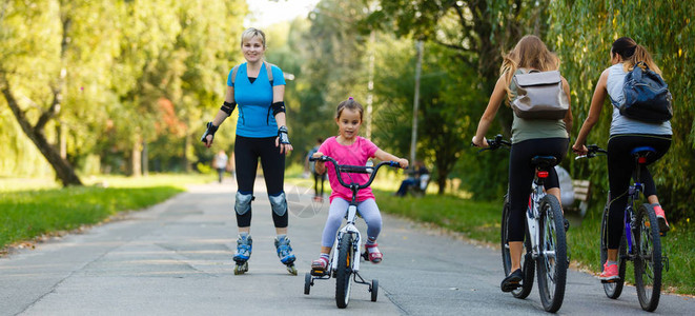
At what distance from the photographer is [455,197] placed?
54.7 meters

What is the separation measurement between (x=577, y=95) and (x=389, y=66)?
42802 millimetres

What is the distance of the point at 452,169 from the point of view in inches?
2269

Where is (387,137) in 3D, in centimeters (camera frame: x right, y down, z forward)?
(134, -69, 5753)

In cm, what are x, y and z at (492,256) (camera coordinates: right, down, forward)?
(176, 119, 2089)

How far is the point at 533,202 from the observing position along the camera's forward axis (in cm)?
1187

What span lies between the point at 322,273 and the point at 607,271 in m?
2.18

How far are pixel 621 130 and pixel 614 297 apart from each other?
66.5 inches

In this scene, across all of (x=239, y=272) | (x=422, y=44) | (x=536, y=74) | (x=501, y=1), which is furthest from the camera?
(x=422, y=44)

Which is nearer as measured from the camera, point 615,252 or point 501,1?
point 615,252

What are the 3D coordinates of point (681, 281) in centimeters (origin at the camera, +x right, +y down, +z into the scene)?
(280, 104, 1441)

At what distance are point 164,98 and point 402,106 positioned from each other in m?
22.1

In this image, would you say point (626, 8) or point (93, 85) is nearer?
point (626, 8)

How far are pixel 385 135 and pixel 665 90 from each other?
152ft

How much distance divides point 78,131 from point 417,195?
9.99 m

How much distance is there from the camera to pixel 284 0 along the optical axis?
34.0 m

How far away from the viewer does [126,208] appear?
36.9 metres

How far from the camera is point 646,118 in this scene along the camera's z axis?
1146cm

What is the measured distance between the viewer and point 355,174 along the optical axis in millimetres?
11969

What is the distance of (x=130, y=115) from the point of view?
6022 cm

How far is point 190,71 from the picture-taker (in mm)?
73250

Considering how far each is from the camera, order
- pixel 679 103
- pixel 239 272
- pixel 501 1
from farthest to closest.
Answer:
pixel 501 1, pixel 679 103, pixel 239 272
